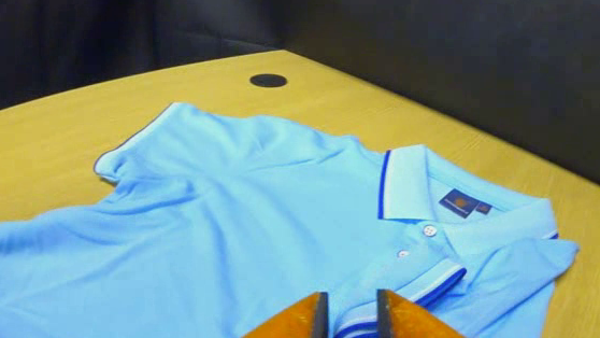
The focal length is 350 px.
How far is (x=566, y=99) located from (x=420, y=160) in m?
0.208

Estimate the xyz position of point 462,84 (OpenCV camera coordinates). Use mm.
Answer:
(207, -122, 392)

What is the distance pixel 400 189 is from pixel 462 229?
64mm

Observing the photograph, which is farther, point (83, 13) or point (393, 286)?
point (83, 13)

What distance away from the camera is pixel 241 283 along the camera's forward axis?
0.628ft

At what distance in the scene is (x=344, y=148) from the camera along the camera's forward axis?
33.3 centimetres

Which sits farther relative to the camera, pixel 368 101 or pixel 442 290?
pixel 368 101

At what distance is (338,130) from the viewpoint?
368 millimetres

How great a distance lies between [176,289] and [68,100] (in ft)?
1.247

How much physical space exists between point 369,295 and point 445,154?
0.737 ft

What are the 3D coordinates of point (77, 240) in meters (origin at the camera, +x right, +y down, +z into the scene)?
(-0.157, 0.058, 0.197)

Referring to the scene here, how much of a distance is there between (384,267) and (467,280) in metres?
0.056

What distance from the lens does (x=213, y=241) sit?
215 mm

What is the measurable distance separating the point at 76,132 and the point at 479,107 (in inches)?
19.34

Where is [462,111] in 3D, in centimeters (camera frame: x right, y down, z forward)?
(21.5, -8.5, 41.2)

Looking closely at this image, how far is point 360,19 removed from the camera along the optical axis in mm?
443

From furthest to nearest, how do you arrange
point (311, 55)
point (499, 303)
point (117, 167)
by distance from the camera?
point (311, 55), point (117, 167), point (499, 303)

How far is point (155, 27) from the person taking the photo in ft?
2.292

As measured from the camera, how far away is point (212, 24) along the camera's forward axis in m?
0.626

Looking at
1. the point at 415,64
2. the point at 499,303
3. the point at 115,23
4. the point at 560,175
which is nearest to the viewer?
the point at 499,303

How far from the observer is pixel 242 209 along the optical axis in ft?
0.822

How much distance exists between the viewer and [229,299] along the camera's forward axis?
0.588 feet
